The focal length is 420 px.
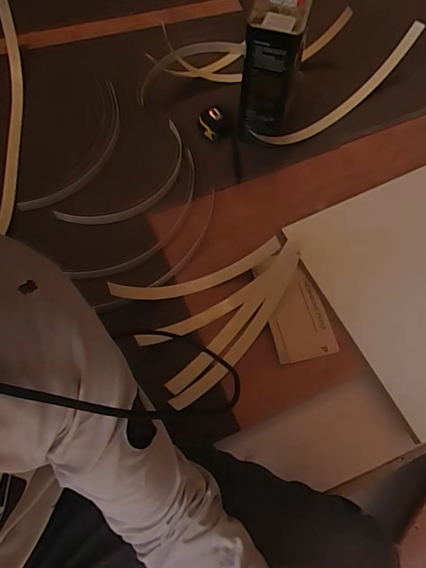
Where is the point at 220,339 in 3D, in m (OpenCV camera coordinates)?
(0.012, 0.089, 0.670)

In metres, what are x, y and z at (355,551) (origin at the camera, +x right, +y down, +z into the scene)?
(0.137, 0.257, 0.400)

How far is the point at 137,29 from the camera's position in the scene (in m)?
0.946

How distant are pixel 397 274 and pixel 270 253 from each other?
197 millimetres

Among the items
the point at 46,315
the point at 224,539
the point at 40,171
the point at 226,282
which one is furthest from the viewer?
the point at 40,171

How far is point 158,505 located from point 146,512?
0.038ft

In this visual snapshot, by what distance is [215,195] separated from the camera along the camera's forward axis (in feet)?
2.619

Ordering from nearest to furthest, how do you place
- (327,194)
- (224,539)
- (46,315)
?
(46,315) → (224,539) → (327,194)

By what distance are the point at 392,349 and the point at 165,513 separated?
44.0 cm

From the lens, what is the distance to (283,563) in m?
0.410

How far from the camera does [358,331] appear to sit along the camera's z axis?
67.0 centimetres

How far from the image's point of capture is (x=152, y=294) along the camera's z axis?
2.256 ft

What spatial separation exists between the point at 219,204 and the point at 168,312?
23.5 centimetres

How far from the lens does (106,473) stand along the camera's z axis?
12.65 inches

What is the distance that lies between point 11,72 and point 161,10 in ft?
1.205

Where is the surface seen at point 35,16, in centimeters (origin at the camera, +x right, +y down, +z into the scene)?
(-56.9, -86.0, 134.1)

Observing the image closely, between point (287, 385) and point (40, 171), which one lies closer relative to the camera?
point (287, 385)

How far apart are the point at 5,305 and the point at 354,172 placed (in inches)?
28.97

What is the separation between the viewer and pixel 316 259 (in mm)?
680

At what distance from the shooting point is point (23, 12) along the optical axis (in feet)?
4.360

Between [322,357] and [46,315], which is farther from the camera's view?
[322,357]

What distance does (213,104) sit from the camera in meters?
0.859

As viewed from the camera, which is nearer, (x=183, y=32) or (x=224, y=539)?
(x=224, y=539)
